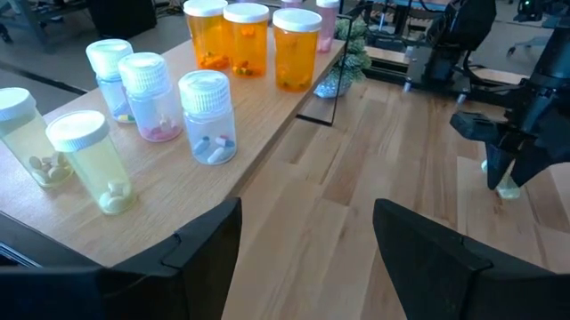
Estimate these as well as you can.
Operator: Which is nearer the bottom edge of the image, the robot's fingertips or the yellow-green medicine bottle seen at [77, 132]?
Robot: The robot's fingertips are closer to the bottom edge than the yellow-green medicine bottle seen at [77, 132].
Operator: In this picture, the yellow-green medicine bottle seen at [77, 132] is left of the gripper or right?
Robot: I'm going with left.
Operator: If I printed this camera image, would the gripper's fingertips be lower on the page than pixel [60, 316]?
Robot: No.
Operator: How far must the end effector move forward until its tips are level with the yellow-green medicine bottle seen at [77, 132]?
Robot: 1.7 inches ahead.
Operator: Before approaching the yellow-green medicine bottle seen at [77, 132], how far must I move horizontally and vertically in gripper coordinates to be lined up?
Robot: The gripper should go 4.5 inches to the left and 0.8 inches up.
